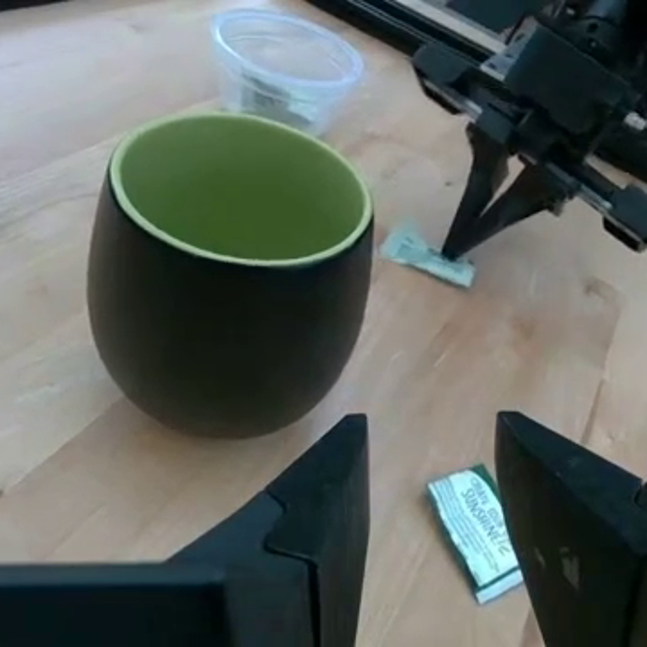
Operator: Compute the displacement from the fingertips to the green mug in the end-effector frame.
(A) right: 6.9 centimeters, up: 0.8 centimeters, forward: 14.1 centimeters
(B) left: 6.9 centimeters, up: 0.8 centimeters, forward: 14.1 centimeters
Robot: B
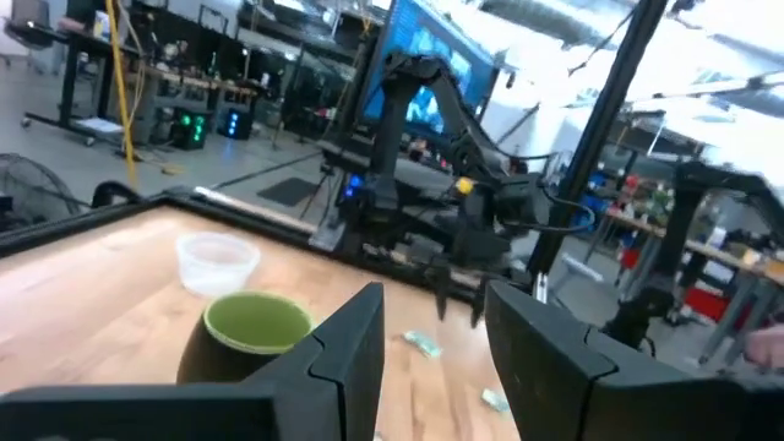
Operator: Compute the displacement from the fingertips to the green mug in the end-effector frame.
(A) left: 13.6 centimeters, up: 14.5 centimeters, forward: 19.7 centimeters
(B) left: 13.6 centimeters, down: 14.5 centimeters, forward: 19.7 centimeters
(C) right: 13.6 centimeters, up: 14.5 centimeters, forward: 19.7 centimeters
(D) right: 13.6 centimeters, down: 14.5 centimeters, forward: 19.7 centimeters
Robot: B
